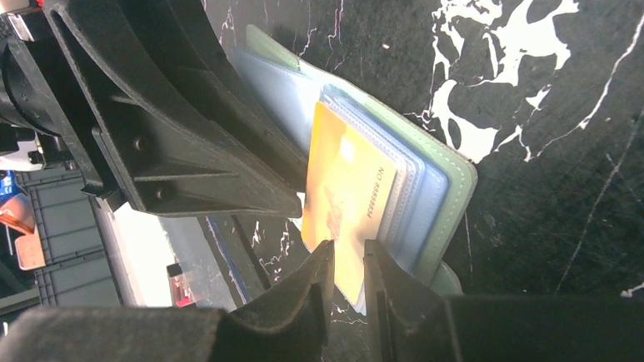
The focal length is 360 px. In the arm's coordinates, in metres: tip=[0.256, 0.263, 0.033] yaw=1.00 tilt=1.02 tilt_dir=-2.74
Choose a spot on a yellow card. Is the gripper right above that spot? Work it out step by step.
Yellow card: pixel (341, 180)
Going straight down, the gripper lands at: (387, 232)
Error right in the image ≈ -0.013 m
Error up in the image ≈ 0.024 m
Image right, in the arm's axes = (cos(yaw), sin(yaw)) = (cos(1.00), sin(1.00)) = (0.540, 0.841)
Image up, in the arm's axes = (-sin(yaw), cos(yaw)) = (-0.841, 0.540)
Move = error right × image right + error up × image up = -0.013 × (0.540, 0.841) + 0.024 × (-0.841, 0.540) = (-0.027, 0.002) m
Goal = tip + move = (0.256, 0.263) + (-0.027, 0.002) = (0.229, 0.265) m
Distance to move = √((-0.027)² + 0.002²) = 0.027 m
Lined up (within 0.02 m)? 0.027 ≥ 0.02, so no
